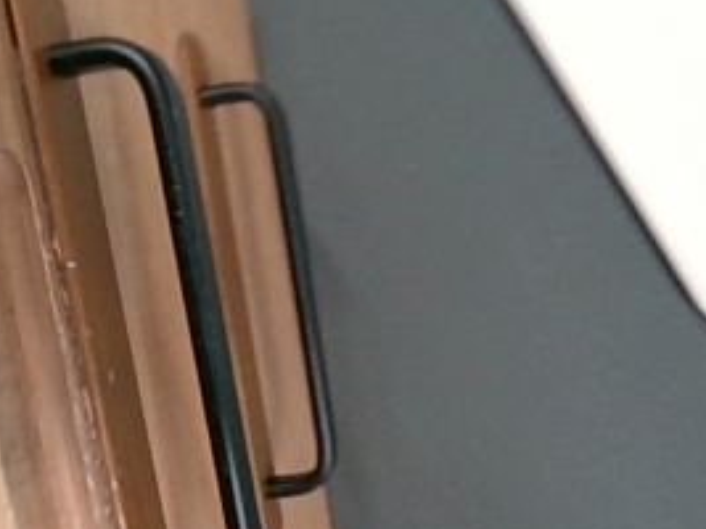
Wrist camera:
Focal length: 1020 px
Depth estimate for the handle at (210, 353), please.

Roughly 0.268 metres from the viewpoint.

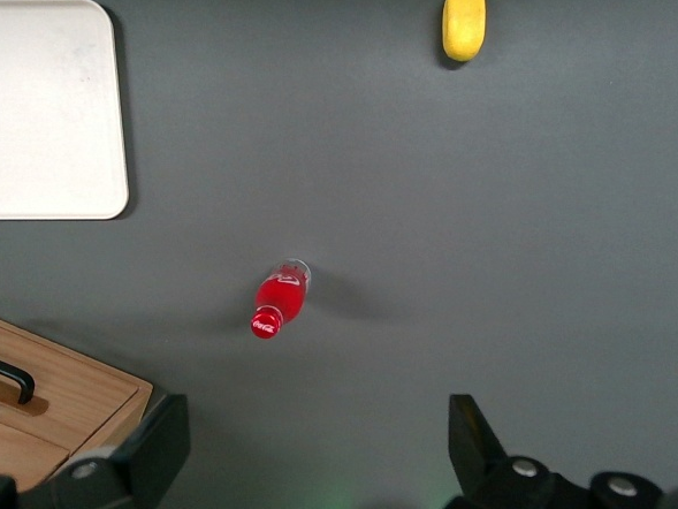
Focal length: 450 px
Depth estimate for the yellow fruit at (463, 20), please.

Roughly 0.498 metres from the viewpoint.

